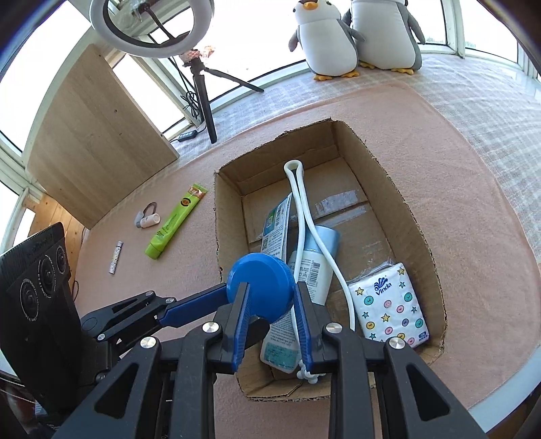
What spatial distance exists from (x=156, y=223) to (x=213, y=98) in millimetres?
382

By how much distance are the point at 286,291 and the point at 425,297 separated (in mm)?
117

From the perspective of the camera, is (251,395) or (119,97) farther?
(119,97)

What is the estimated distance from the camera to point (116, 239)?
444 millimetres

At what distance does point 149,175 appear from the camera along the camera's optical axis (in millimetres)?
477

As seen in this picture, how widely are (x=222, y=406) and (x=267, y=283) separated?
20.0 cm

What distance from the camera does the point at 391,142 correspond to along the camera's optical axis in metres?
0.24

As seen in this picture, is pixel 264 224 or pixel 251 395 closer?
pixel 251 395

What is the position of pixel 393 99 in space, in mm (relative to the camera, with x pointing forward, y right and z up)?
(271, 220, 246)

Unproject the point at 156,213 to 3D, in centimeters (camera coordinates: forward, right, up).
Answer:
(36.7, -22.8, 4.2)

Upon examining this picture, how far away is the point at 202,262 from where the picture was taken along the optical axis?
28.6 centimetres

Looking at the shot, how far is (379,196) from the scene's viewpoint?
7.34 inches

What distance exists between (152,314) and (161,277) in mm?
212

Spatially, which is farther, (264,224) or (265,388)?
(264,224)

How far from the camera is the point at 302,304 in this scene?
97 millimetres

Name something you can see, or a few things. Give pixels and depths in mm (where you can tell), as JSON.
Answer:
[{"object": "small white cylinder", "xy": [149, 220], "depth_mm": 364}, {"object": "white bottle", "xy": [313, 270], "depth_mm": 183}, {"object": "thin patterned stick", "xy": [115, 257], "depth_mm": 394}, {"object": "green squeeze tube", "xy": [174, 221], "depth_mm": 331}, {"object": "soft tissue pack", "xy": [389, 304], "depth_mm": 143}, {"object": "white rubbery looped cord", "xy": [298, 209]}]

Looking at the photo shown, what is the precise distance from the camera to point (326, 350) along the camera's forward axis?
0.229 feet

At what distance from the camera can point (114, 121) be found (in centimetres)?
33.4
